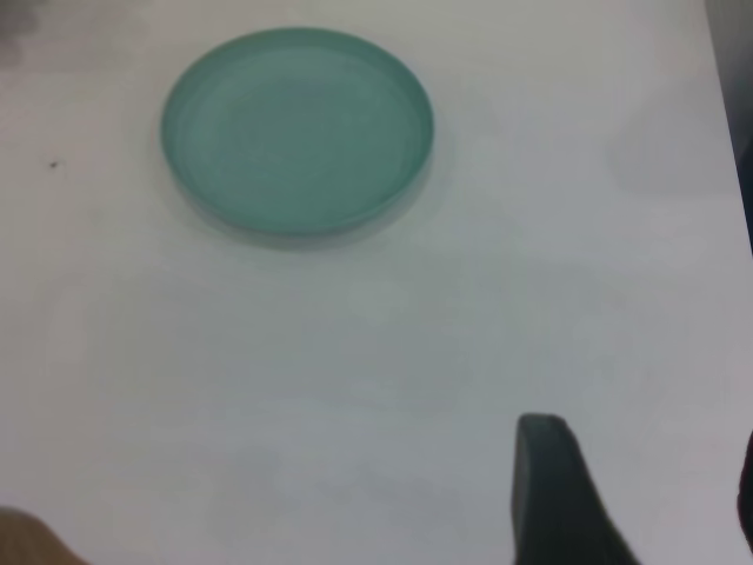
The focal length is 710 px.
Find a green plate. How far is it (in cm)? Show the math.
Position in the image: (298, 127)
Endpoints: (161, 132), (432, 132)
Size in pixels = 432 - 161 = 271 px
Physical size ≈ 20.4 cm
Depth = focal length · physical size / size in pixels = 710 · 20.4 / 271 = 53.4 cm
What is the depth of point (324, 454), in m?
0.434
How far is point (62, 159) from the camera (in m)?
0.537
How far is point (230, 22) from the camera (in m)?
0.623
